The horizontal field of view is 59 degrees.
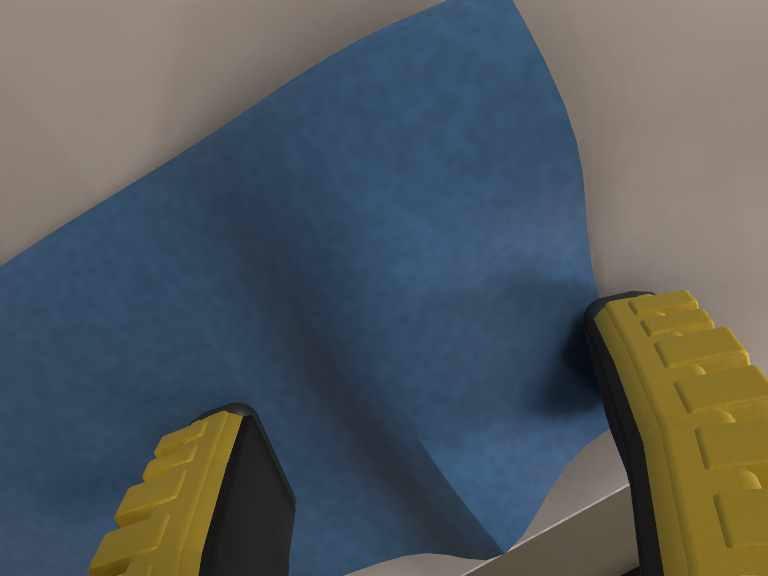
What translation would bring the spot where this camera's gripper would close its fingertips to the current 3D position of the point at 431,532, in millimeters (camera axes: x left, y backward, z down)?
(-1, -5, 24)

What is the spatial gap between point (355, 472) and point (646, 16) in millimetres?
106

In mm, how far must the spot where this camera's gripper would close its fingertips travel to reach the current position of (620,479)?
48

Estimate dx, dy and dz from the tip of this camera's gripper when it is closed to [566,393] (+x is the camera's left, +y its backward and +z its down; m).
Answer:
(-0.028, -0.002, -0.006)

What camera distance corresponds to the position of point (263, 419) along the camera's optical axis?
14.6 centimetres

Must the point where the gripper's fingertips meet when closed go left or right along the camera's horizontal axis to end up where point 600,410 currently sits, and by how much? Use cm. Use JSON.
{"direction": "right", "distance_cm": 3.6}

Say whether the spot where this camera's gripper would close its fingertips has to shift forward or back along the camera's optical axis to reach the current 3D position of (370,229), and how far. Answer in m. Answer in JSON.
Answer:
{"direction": "back", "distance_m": 0.025}

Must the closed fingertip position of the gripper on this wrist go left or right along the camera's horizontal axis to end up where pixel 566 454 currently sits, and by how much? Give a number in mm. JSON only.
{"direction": "right", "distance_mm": 29}

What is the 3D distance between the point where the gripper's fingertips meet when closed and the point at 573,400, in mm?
30

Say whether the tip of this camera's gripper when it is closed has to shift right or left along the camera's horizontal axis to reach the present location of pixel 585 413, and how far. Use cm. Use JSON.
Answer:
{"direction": "right", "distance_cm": 3.3}

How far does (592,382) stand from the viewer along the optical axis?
0.140 metres

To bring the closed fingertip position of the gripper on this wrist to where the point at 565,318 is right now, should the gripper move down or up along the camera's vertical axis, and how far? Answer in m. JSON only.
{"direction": "up", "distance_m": 0.021}

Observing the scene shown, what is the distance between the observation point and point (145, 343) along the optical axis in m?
0.138

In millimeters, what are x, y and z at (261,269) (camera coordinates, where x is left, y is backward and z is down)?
(23, -127, -3)

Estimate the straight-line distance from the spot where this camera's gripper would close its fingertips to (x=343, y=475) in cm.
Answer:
2.5

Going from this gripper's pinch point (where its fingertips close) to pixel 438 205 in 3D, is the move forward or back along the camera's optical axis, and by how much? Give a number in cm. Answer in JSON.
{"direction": "back", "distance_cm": 2.6}

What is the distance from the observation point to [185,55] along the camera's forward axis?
0.124 meters

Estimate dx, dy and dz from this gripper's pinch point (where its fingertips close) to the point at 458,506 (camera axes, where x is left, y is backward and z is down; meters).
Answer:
(-0.005, 0.007, 0.015)
